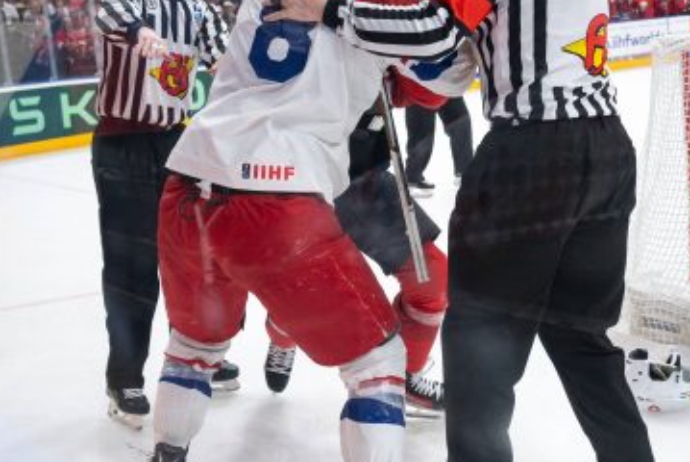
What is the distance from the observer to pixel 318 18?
125cm

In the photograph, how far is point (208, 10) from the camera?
76.1 inches

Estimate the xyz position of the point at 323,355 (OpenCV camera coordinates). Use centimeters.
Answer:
(-3, 17, 132)

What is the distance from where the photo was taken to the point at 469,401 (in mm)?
1400

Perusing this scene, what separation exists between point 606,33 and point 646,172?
1.21 m

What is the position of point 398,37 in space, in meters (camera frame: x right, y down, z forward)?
(0.07, -0.25, 1.22)

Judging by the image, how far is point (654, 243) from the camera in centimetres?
251

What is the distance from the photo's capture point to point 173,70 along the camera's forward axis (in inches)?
78.3

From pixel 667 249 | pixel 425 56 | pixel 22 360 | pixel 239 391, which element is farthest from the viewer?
pixel 667 249

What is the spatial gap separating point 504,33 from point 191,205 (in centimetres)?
50

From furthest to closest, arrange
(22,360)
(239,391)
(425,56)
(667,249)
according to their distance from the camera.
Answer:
(667,249) > (239,391) > (22,360) > (425,56)

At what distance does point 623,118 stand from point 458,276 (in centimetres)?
37

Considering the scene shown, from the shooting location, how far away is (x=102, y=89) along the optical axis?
1.96 meters

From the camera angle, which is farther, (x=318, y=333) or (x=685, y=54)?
(x=685, y=54)

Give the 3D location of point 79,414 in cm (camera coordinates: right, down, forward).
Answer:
(-49, 34, 172)

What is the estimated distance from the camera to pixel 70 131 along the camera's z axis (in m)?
2.67

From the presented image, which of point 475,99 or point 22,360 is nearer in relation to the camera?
point 475,99

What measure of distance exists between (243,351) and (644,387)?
3.10 feet

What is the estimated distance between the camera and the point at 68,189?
127 inches

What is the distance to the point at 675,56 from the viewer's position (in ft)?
7.65

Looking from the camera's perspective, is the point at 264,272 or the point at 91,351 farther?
the point at 91,351

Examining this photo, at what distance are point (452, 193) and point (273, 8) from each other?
383mm

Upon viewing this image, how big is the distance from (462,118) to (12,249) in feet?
4.46
